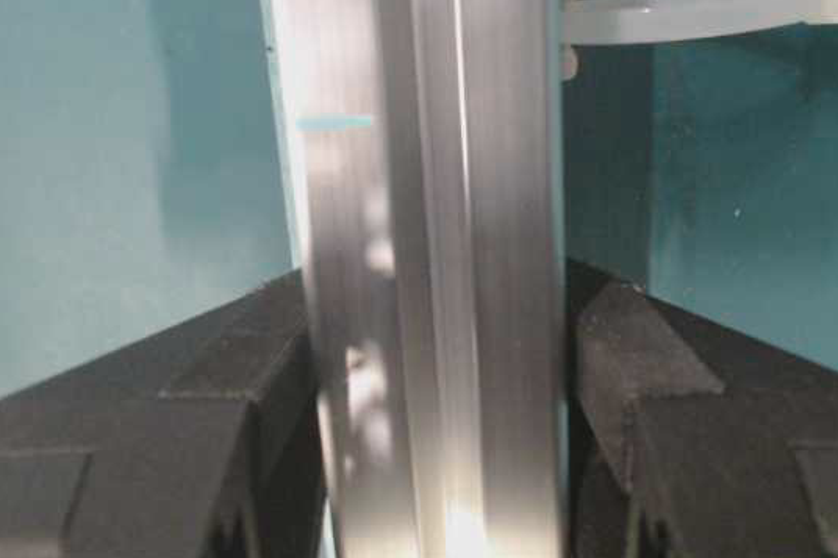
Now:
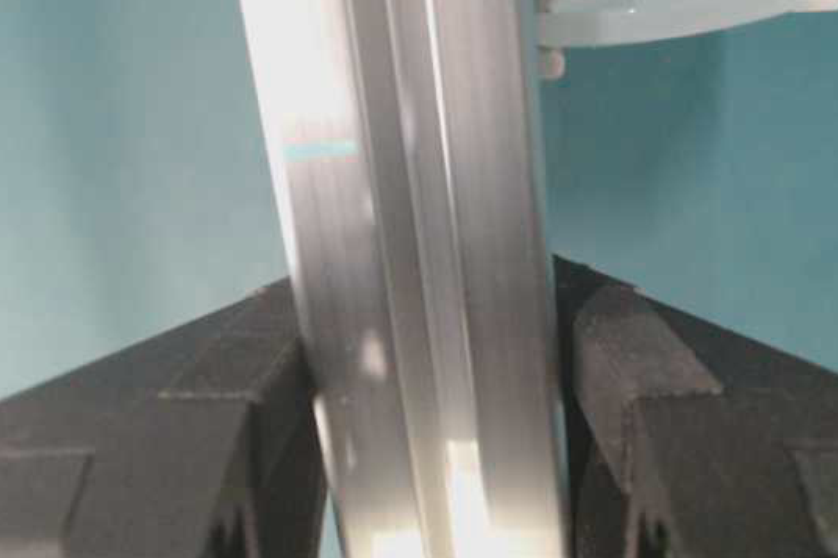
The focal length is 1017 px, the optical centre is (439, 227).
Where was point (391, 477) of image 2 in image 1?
moved
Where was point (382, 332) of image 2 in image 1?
moved
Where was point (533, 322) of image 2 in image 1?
moved
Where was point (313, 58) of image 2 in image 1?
moved
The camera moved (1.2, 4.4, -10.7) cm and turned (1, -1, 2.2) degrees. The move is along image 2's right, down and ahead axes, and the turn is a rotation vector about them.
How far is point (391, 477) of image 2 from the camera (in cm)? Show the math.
Same point in image 1: it moved, so can't triangulate
Estimated depth ≈ 11.7 cm
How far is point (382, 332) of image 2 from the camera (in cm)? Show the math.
Same point in image 1: it moved, so can't triangulate
Estimated depth ≈ 11.2 cm
